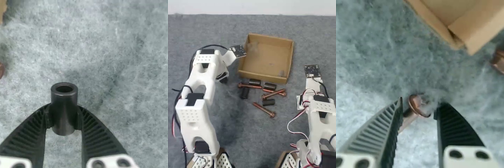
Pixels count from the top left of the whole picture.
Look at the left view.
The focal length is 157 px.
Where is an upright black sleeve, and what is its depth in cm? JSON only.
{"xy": [63, 105], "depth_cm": 10.7}
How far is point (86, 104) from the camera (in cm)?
13.5
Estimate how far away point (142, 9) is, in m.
0.129
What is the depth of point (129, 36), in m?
0.131
